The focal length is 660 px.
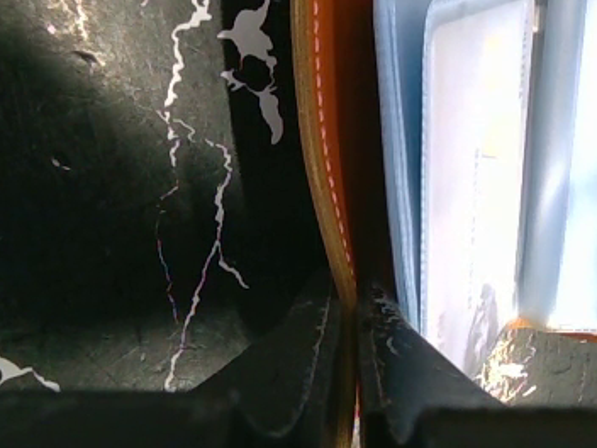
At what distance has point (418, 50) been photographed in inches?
4.28

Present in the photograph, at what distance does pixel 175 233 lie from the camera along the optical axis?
0.423ft

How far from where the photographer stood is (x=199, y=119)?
0.123 metres

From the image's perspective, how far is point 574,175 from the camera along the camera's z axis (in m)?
0.161

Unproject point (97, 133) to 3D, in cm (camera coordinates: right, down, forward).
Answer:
(-3.4, -1.5, 11.5)

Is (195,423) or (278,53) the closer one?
(195,423)

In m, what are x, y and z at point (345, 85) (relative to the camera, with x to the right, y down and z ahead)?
(0.008, -0.025, 0.118)

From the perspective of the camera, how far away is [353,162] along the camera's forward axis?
0.125 m

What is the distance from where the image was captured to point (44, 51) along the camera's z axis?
4.16 inches

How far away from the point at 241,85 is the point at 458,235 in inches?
2.10

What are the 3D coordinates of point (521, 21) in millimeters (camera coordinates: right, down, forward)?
(49, -45, 140)

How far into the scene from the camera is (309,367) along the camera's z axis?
0.091 meters

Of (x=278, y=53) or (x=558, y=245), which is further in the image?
(x=558, y=245)

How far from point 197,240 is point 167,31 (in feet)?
0.132

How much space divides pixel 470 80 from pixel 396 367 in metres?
0.062

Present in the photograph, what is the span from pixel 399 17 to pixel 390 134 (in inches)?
0.77

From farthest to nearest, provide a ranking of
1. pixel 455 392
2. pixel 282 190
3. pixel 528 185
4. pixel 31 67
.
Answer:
pixel 528 185, pixel 282 190, pixel 31 67, pixel 455 392

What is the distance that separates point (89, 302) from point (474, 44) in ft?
0.284

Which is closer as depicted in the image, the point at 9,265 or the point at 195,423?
the point at 195,423

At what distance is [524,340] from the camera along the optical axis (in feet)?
0.668

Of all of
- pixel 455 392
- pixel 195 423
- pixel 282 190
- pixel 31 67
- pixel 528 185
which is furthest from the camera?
pixel 528 185

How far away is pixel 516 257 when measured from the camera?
0.559 feet
